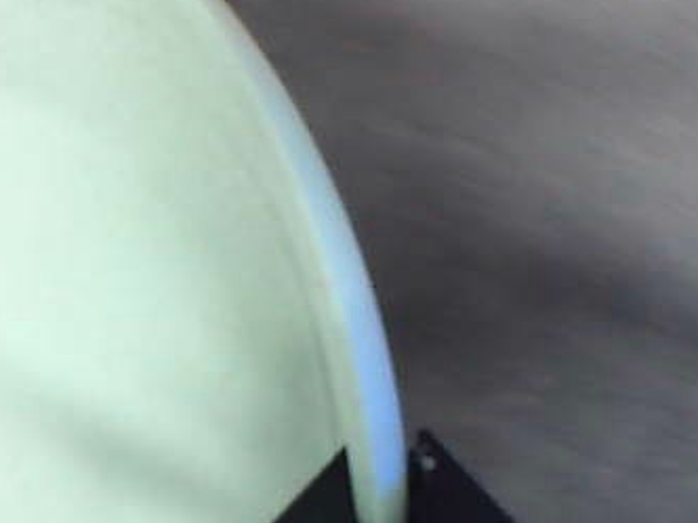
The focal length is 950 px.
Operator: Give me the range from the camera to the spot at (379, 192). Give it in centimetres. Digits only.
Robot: 30.7
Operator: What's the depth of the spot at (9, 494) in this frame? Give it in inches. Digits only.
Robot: 7.9
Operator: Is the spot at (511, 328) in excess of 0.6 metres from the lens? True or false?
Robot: False.
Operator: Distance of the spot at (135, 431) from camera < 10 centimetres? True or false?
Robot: False.
